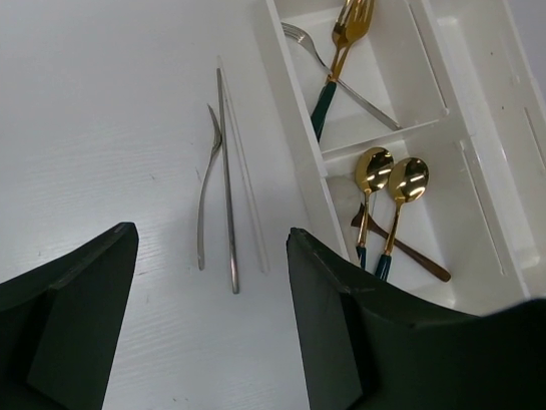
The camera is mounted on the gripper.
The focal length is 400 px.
A hand reaching in from which edge of the photo is less likely to knock the gold utensil @ 409,175, left or right?
left

If the silver chopstick @ 219,78 were moved halfway toward the gold utensil @ 409,175, would it then be left of the gold utensil @ 409,175 in the camera's view?
yes

Suppose the gripper picks items starting from the bottom of the frame and working up. Which of the gold utensil @ 409,175 or the silver chopstick @ 219,78 does it pick second?
the silver chopstick

Which side of the gold fork @ 356,16 is its near side to the gripper, left or right, as the camera sees it?
left

If the robot must leave behind whichever item appears nearer the top of the photo, which of the gold utensil @ 409,175 or the silver utensil @ 293,31 does it take?
the gold utensil

